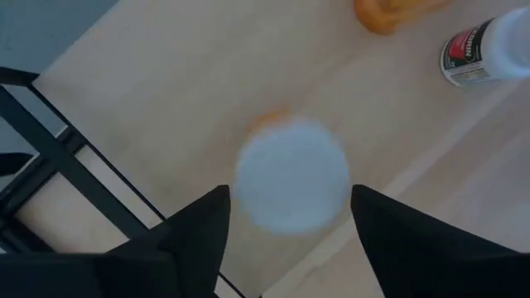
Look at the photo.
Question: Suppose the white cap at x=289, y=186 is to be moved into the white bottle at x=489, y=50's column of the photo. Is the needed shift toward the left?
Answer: No

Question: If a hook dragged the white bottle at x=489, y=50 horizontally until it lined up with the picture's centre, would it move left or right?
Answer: Left

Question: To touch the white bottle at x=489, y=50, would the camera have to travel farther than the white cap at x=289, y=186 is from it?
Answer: Yes

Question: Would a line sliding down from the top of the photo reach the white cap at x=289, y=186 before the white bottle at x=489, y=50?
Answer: No

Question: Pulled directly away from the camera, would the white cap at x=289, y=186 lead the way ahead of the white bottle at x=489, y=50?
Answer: No

